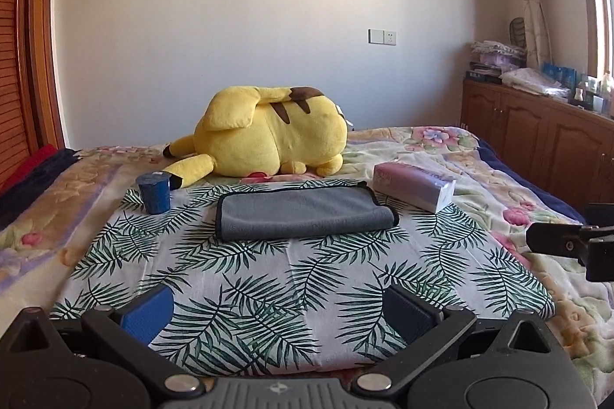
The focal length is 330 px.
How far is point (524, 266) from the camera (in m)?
0.40
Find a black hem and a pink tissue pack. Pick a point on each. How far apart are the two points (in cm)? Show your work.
Black hem: pixel (218, 220), depth ≈ 49.5 cm
Pink tissue pack: pixel (415, 186), depth ≈ 57.9 cm
Difference in the image plane ≈ 35.6 cm
Depth difference = 57.9 - 49.5 = 8.4 cm
Distance = √(difference in the image plane² + depth difference²) = √(35.6² + 8.4²) = 36.6 cm
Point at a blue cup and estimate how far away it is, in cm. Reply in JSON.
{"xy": [154, 194], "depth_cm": 55.6}
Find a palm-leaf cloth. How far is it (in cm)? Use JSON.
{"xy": [277, 272], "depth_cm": 41.7}
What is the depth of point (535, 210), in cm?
60.2
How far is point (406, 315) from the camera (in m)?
0.11
